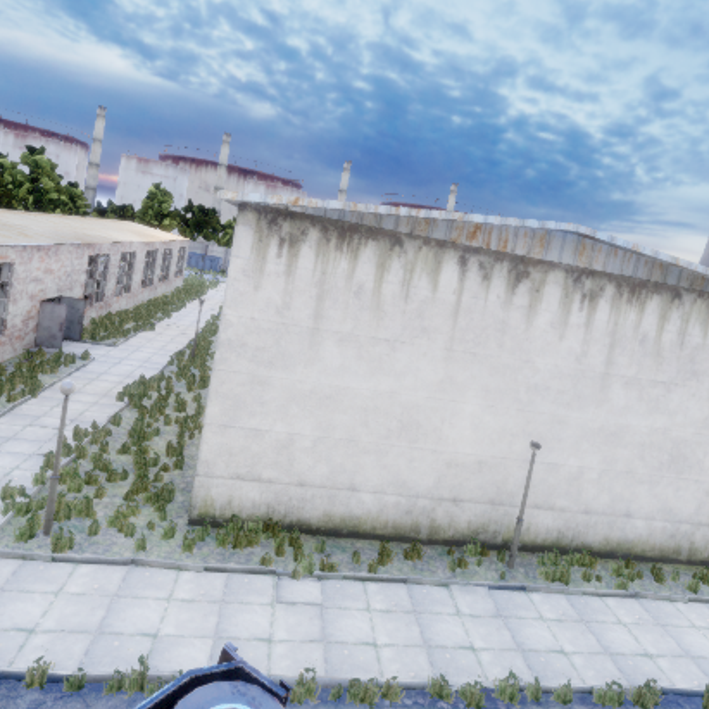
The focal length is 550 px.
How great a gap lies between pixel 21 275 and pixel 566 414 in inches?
901

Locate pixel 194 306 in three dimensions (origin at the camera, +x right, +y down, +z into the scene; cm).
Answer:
(-1346, -435, 4833)

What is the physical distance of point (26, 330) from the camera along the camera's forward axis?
26449 millimetres

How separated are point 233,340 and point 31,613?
6.26 meters

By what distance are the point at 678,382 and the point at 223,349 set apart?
12.4 m

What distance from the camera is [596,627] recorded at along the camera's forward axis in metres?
12.8

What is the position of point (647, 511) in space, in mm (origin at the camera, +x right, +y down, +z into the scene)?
(8493, 4468, 15741)

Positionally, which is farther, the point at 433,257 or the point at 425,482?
the point at 425,482

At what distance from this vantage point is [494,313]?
553 inches

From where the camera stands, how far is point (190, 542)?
13.3 meters

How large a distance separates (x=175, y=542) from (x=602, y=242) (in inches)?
504

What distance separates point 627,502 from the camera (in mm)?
15613

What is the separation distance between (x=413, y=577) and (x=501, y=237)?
334 inches

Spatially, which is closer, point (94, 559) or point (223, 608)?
point (223, 608)

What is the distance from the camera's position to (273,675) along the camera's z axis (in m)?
10.0

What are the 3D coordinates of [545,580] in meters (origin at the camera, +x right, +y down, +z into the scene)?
(4.94, 5.69, 14.34)

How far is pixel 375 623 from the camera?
1186cm

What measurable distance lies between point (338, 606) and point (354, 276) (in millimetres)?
7270

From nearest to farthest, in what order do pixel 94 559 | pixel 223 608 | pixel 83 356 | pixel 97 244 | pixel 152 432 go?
pixel 223 608
pixel 94 559
pixel 152 432
pixel 83 356
pixel 97 244

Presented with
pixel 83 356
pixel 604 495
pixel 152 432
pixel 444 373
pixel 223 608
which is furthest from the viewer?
pixel 83 356

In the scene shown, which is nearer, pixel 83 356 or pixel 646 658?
pixel 646 658

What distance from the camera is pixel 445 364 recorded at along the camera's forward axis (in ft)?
46.7

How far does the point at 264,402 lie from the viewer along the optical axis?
45.8 ft
